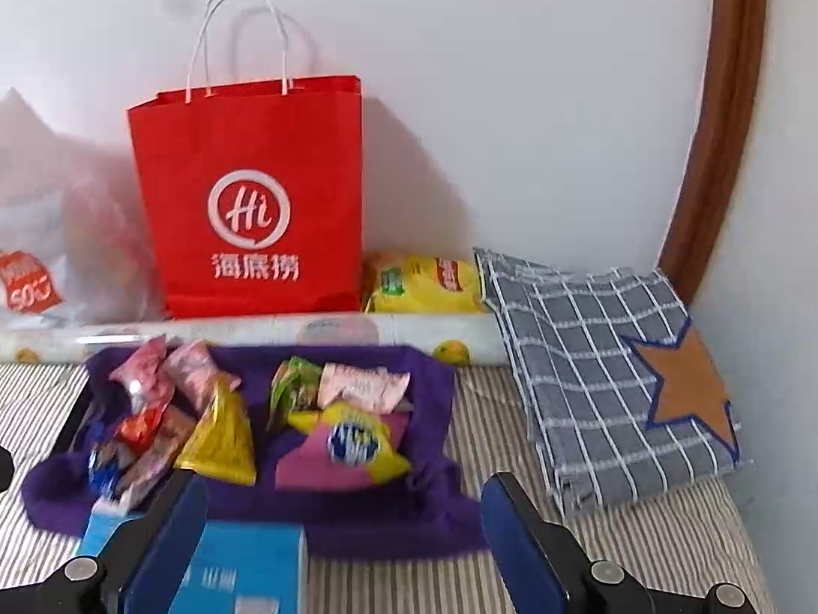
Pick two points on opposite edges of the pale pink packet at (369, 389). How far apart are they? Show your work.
Real span ≈ 7.5 cm
Edges: (319, 385), (404, 393)
Apparent span = √((404 - 319)² + (393 - 385)²) = 85 px
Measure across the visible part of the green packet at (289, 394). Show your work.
Real span ≈ 4.1 cm
Edges: (270, 391), (316, 400)
Apparent span = √((316 - 270)² + (400 - 391)²) = 47 px
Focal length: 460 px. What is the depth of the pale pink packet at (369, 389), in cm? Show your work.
Distance = focal length · real span / apparent span = 460 · 7.5 / 85 = 40.6 cm
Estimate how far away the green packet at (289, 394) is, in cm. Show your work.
Distance = focal length · real span / apparent span = 460 · 4.1 / 47 = 40.1 cm
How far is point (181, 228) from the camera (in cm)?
45.2
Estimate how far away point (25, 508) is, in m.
0.31
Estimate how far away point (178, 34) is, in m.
0.39
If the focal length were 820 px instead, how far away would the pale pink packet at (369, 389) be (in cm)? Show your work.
Distance = focal length · real span / apparent span = 820 · 7.5 / 85 = 72.4 cm
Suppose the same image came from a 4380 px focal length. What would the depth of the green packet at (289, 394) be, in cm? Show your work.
Distance = focal length · real span / apparent span = 4380 · 4.1 / 47 = 382.1 cm
